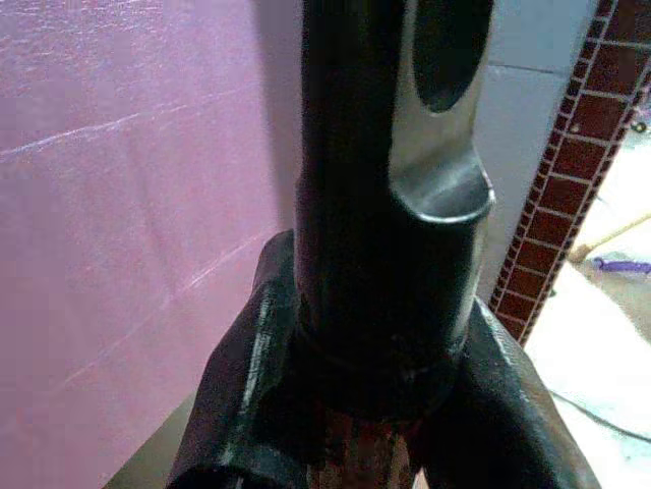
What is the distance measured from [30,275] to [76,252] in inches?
1.38

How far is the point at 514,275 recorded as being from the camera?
64.2cm

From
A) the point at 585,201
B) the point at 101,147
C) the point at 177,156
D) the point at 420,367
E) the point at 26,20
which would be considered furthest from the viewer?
the point at 585,201

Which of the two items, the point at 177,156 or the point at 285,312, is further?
the point at 177,156

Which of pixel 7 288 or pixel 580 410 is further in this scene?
pixel 580 410

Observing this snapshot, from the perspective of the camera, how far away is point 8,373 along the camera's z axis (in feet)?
0.982

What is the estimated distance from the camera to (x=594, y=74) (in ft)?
1.442

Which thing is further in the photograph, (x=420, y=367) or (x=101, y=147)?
(x=101, y=147)

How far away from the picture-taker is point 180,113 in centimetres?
37.0

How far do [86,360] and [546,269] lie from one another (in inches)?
22.69

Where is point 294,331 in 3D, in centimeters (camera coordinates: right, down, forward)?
(-0.5, 1.3, 6.3)

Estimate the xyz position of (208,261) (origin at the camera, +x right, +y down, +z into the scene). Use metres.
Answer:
(-0.137, 0.020, 0.468)

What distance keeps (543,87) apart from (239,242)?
406 millimetres

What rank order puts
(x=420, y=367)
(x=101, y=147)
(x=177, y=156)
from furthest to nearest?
1. (x=177, y=156)
2. (x=101, y=147)
3. (x=420, y=367)

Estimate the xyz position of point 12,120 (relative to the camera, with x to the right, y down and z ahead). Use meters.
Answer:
(-0.196, -0.076, 0.255)

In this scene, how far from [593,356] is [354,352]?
120.2 cm

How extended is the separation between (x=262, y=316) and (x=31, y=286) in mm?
307

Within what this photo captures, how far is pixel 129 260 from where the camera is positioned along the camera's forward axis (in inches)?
14.44

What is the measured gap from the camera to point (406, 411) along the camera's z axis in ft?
0.194

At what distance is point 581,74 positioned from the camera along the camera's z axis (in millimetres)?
448

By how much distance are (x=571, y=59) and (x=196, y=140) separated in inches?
15.99

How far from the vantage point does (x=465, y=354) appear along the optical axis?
63mm

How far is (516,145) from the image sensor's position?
53.7 cm
